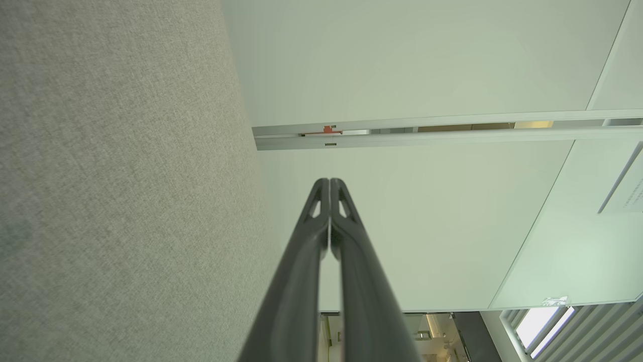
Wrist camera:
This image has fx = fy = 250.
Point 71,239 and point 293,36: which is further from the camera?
point 293,36

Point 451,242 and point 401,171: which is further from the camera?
point 451,242

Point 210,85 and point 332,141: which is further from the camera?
point 332,141

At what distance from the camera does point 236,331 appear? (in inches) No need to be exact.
12

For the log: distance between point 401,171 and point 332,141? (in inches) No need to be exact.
10

